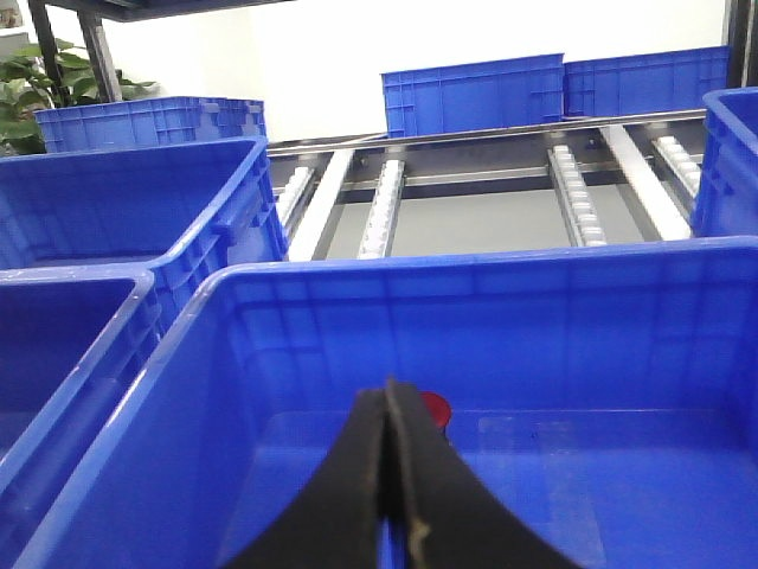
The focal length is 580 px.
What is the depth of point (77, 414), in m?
0.377
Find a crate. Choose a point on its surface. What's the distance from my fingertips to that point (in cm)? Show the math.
Where the fingertips would meet: at (386, 429), depth: about 11.7 cm
Crate: at (512, 91), depth: about 130.4 cm
Ahead = object depth - fingertip depth = 130.4 - 11.7 = 118.7 cm
Right of the fingertips: about 28.8 cm
Down from the fingertips: about -43.5 cm
Distance = sqrt(ahead^2 + right^2 + down^2) = sqrt(118.7^2 + 28.8^2 + (-43.5)^2) = 129.7 cm
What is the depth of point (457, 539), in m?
0.066
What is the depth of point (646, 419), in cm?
48.0
